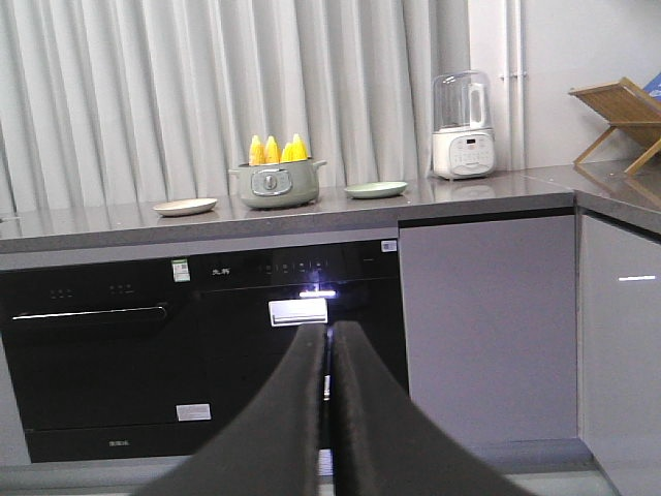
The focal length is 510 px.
**To get to the wooden rack near (630, 111), does the cream plate near (386, 188) need to travel up or down in the frame?**
up

**Horizontally in the photo, is the path from the wooden rack near (630, 111) to the cream plate near (386, 188) to the right or to the left?**
left

**In the picture, would the wooden rack near (630, 111) be moved right or left to get to the white blender?**
left

**Quick one: the white blender narrower than 100 mm? Return a boolean.**
false

